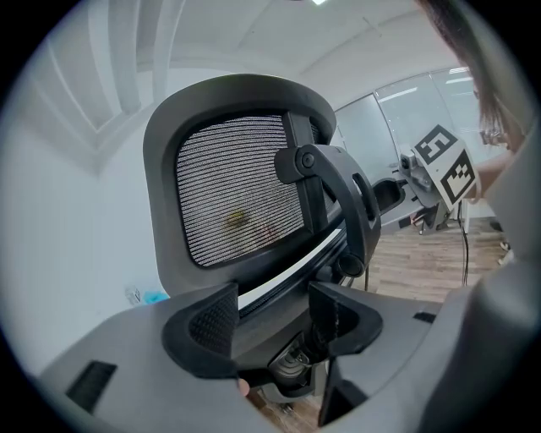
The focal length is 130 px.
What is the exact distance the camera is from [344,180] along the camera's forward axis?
0.089 m

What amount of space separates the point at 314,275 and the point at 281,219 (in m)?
0.055

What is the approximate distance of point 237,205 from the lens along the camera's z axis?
0.101m

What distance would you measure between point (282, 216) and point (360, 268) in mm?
82

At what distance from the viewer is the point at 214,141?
0.094 m

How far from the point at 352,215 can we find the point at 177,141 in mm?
148

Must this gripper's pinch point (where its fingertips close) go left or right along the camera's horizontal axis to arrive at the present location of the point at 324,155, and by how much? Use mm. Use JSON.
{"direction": "right", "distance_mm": 35}

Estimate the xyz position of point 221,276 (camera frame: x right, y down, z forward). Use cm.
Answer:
(-3.9, 4.6, 9.1)

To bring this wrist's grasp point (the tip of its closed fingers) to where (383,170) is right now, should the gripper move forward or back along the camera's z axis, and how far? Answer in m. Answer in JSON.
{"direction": "forward", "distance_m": 1.667}

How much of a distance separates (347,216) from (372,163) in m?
2.708

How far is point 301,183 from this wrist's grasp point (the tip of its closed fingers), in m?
0.086

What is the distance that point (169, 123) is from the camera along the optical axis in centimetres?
6.9

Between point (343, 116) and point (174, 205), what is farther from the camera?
point (343, 116)

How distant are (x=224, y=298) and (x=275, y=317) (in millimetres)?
44

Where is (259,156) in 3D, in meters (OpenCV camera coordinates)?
(-0.010, -0.053, 0.105)

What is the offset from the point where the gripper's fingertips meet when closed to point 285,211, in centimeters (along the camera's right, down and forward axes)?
(0.5, -5.8, 0.3)

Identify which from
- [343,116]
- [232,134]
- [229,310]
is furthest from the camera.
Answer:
[343,116]

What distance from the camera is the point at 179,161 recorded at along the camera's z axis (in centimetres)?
8.5

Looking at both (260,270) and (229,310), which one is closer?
(229,310)

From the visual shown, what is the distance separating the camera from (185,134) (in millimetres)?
78

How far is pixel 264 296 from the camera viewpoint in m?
0.088

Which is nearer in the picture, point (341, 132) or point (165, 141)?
point (165, 141)

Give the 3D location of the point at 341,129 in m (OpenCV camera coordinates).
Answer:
(1.353, -1.673, 1.971)

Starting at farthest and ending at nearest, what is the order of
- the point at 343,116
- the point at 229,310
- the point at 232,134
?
the point at 343,116, the point at 232,134, the point at 229,310

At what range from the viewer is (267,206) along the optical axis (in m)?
0.108

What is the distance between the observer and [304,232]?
116 millimetres
